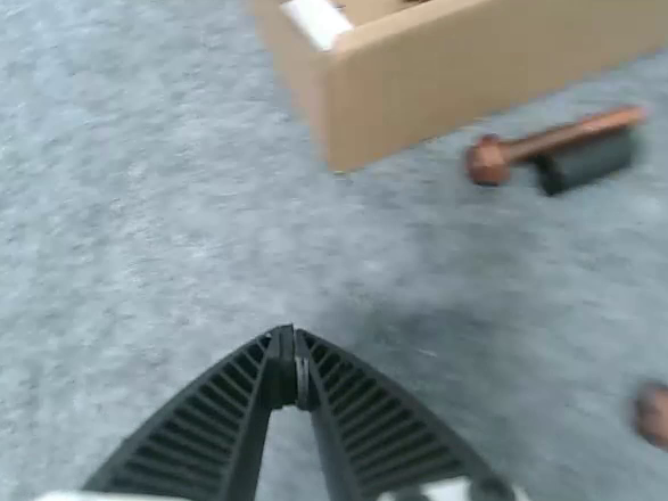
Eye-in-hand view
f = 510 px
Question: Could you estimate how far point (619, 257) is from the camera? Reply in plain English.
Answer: Its depth is about 19.3 cm.

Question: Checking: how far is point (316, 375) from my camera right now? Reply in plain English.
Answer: About 10.8 cm.

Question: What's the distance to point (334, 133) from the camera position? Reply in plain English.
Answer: Roughly 18.5 cm from the viewpoint.

